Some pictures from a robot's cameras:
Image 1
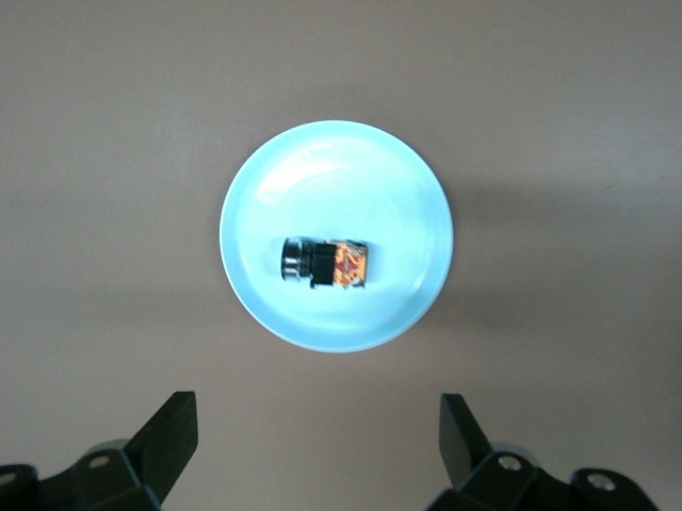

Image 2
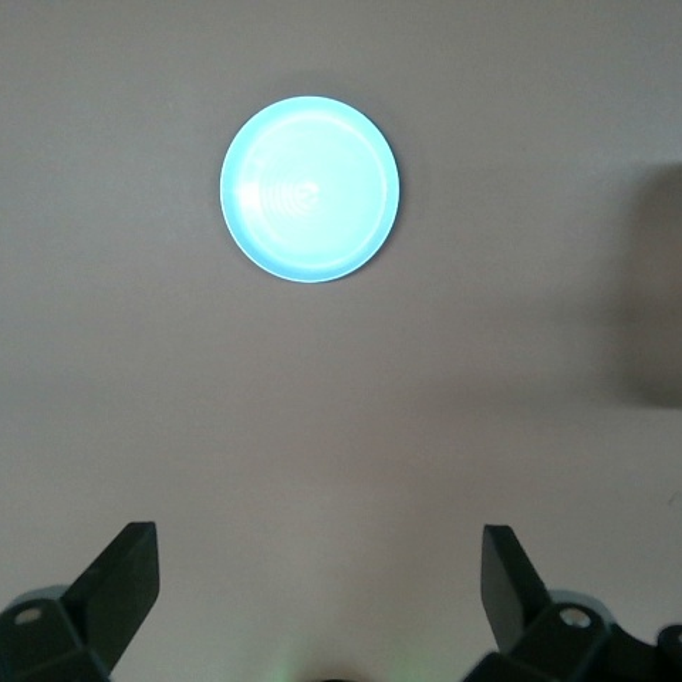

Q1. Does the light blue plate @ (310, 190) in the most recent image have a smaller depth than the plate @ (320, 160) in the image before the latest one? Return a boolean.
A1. false

